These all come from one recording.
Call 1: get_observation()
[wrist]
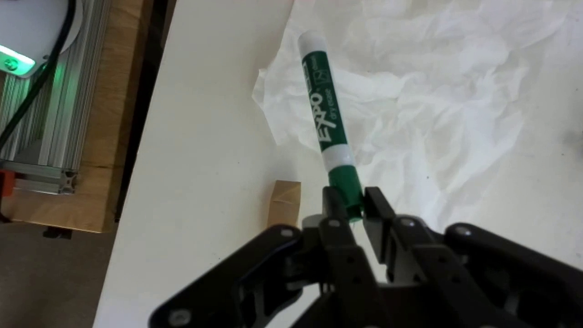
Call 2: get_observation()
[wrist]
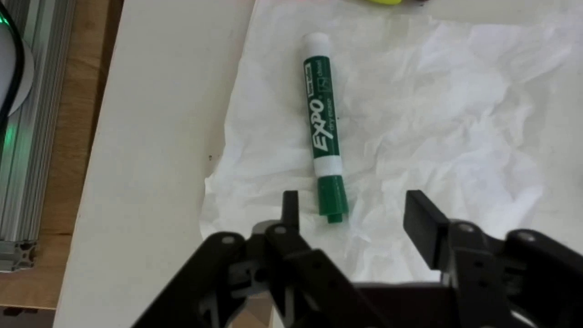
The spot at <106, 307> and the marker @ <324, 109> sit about 18.3 centimeters from each other.
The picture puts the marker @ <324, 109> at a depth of 19.8 centimeters.
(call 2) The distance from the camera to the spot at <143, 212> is 21.7 centimeters.
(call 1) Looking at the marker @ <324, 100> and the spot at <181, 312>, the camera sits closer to the spot at <181, 312>.
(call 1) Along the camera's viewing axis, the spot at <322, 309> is 8.8 centimeters out.
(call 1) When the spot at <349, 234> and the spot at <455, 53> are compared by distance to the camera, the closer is the spot at <349, 234>.
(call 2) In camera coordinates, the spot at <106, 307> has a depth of 21.1 centimeters.
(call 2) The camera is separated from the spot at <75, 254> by 21.7 centimeters.
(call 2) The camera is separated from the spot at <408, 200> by 16.5 centimeters.
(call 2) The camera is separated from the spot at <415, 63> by 21.5 centimeters.
